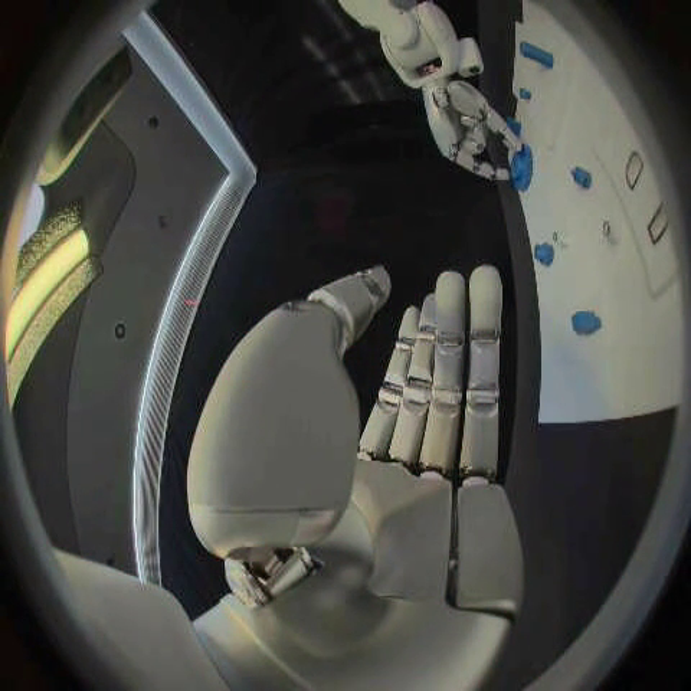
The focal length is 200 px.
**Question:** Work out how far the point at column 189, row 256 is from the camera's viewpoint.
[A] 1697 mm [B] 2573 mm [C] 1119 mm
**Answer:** C

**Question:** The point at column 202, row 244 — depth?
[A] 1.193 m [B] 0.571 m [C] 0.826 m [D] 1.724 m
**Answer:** A

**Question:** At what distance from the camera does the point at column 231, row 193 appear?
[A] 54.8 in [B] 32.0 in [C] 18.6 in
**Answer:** A

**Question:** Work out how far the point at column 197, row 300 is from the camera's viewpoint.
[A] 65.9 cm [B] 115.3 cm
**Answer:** B

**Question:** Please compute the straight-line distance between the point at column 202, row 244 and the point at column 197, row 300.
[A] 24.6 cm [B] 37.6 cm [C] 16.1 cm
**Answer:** B

